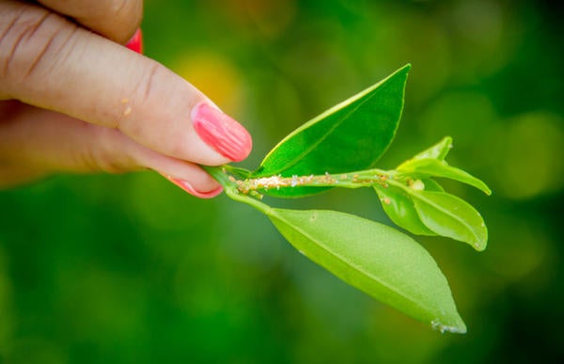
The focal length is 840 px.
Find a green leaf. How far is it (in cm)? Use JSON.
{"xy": [373, 261], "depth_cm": 14.3}
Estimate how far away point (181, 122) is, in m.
0.16
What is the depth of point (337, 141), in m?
0.15
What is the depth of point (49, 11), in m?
0.16
